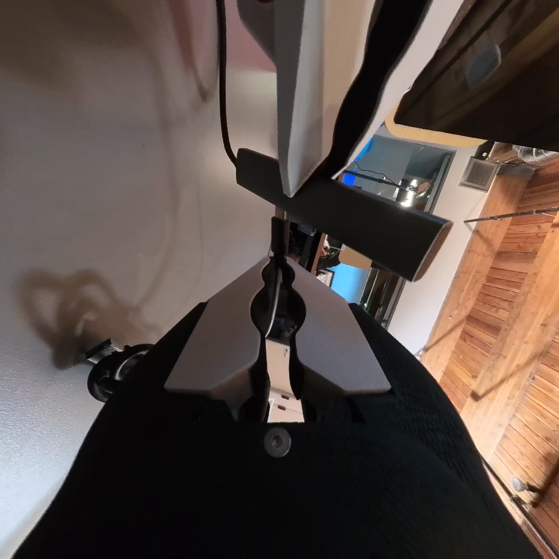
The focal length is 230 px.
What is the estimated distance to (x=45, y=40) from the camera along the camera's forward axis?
0.068 metres

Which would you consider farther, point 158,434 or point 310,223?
point 310,223

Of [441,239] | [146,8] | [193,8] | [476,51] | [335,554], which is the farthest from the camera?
[476,51]

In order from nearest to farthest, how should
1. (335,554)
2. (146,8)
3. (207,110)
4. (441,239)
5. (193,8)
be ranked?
(335,554) → (441,239) → (146,8) → (193,8) → (207,110)

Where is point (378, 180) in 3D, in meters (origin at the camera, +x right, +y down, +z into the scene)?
(0.661, -0.661, 1.560)

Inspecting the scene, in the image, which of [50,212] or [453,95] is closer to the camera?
[50,212]

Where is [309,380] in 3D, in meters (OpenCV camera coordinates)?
(0.009, 0.030, 0.070)

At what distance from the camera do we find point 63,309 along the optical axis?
0.098m

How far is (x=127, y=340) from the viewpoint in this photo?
0.144 metres

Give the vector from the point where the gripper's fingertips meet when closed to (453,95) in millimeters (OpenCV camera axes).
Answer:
(306, -308, 258)

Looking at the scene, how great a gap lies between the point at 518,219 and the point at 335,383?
15.360 feet

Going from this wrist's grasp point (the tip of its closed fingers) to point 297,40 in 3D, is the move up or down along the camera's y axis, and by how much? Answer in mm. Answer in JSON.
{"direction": "up", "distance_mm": 47}

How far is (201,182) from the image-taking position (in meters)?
0.173

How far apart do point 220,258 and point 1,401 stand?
0.186 metres

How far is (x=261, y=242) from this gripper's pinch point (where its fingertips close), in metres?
0.290

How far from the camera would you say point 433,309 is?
12.460ft

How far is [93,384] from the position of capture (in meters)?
0.108

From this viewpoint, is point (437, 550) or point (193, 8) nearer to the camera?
point (437, 550)

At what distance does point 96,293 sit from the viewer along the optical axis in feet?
0.365

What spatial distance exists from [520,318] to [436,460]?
3.479 meters

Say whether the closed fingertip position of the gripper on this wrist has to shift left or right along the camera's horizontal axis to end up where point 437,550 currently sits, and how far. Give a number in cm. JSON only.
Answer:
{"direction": "right", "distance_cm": 2.5}

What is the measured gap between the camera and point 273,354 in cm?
438.1

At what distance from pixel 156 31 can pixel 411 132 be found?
0.497 m

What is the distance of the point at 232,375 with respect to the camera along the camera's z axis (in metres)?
0.068

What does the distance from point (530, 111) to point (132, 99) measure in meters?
0.666

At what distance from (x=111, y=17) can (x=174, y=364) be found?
4.85 inches

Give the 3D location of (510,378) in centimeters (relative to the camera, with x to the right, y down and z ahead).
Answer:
(251.5, 107.5, 254.9)
